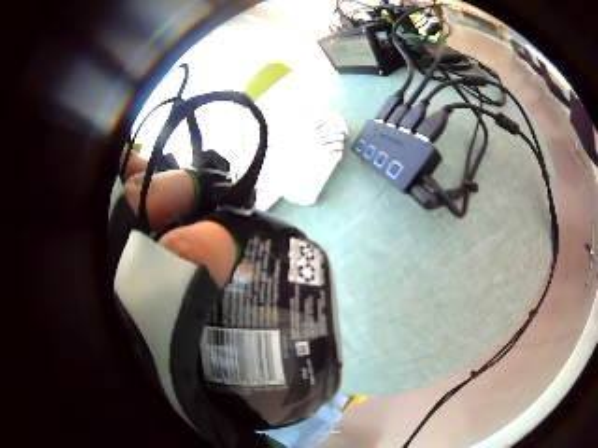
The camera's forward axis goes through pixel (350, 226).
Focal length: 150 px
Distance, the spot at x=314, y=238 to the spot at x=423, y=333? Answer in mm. About 161 mm.
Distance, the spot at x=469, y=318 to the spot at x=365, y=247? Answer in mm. About 125 mm.
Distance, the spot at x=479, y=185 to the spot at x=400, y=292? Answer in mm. About 121 mm.
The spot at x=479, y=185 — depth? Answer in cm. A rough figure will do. About 10 cm.
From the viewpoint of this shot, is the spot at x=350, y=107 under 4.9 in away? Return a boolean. False
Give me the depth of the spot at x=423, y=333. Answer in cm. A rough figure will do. About 11 cm.
